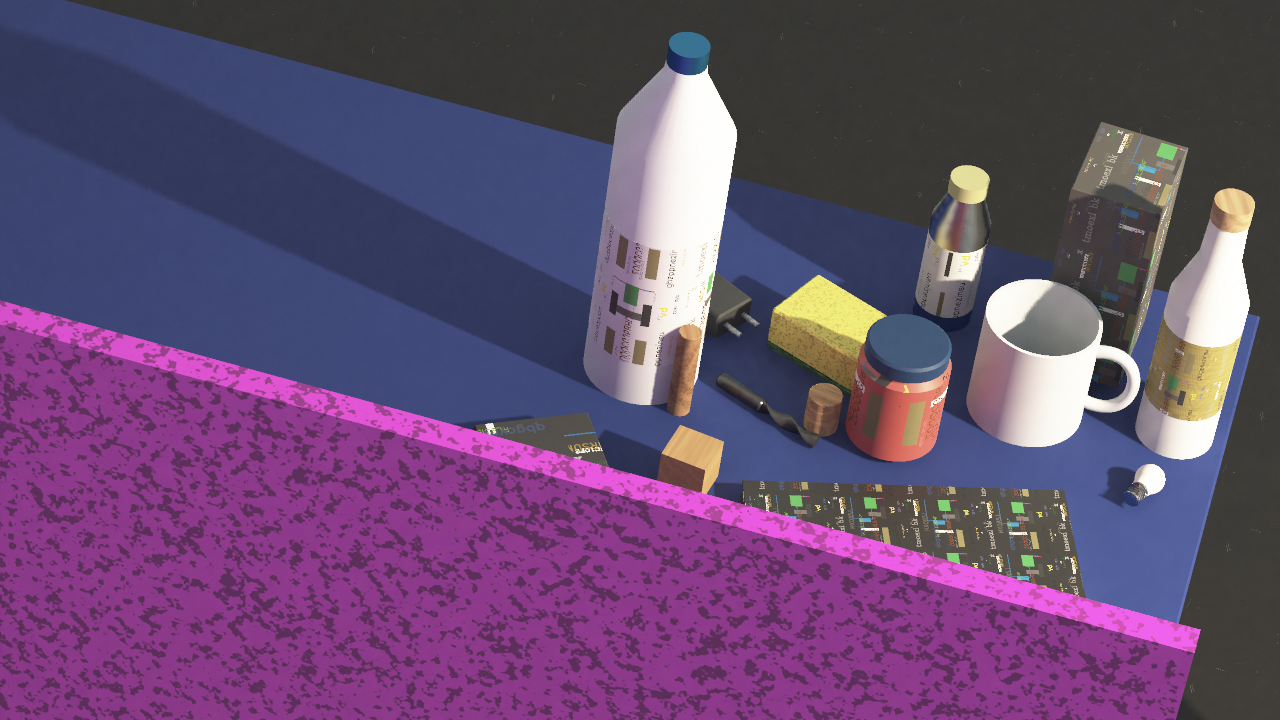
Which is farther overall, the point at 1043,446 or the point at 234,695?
the point at 1043,446

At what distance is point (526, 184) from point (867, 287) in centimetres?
28.3

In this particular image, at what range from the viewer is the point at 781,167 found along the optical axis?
15.380ft

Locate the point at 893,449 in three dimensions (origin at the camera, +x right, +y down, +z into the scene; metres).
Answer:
(0.189, 0.067, 3.347)

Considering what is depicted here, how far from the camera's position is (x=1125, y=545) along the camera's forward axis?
10.908ft

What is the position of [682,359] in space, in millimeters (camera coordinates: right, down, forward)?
(32, 0, 3336)

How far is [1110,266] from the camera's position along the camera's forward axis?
3.38 m

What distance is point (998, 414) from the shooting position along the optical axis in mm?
3381

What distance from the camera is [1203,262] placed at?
10.818 ft

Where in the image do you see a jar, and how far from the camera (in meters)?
[899,388], 3.308 meters

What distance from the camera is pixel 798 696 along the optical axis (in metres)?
2.70

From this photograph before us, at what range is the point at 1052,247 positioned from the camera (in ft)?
15.23

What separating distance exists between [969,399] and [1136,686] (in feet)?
2.65

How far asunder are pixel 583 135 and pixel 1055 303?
1351mm

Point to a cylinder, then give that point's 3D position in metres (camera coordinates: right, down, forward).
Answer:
[823, 409], at (0.137, 0.037, 3.356)

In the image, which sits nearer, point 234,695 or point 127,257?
point 234,695

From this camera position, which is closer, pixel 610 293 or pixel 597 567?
pixel 597 567

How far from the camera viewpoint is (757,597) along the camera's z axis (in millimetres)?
2657

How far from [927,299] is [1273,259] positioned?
1.28 metres
